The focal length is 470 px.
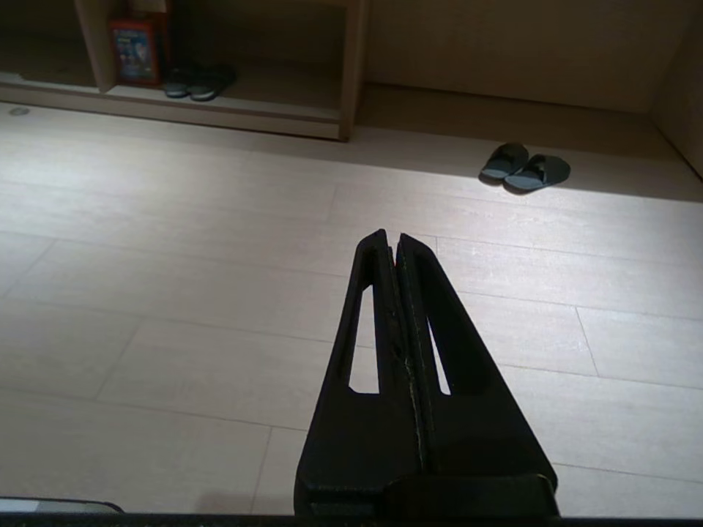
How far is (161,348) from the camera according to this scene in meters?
0.91

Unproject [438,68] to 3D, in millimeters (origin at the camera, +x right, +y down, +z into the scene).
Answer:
(347, -782, 1890)

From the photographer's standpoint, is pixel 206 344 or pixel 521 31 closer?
pixel 206 344

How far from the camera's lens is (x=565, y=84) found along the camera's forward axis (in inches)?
73.40

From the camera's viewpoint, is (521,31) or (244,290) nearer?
(244,290)

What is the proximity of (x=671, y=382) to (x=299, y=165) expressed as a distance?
1.08 m

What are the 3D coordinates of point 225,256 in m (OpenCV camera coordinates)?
(-0.297, -0.016, 1.115)

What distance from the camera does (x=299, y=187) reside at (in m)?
1.35

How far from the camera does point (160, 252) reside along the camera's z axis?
111.4 centimetres

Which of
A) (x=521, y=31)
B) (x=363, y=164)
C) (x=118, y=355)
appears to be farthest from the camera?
(x=521, y=31)

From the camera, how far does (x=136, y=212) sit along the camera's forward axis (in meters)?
1.22

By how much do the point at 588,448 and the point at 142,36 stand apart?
1.67m

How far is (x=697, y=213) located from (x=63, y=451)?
1685 millimetres

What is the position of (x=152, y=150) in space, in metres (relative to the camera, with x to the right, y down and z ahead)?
(-0.608, -0.346, 1.450)

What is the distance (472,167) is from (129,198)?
1012 mm

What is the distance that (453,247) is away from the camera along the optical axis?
3.926 feet

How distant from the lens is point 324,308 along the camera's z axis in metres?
1.01

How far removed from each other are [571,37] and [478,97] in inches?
15.31

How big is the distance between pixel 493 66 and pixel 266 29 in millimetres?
901

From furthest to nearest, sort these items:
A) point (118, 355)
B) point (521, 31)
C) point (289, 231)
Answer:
point (521, 31), point (289, 231), point (118, 355)

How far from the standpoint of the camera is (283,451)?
76.8cm

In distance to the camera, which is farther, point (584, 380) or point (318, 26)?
point (318, 26)

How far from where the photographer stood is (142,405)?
0.81 meters
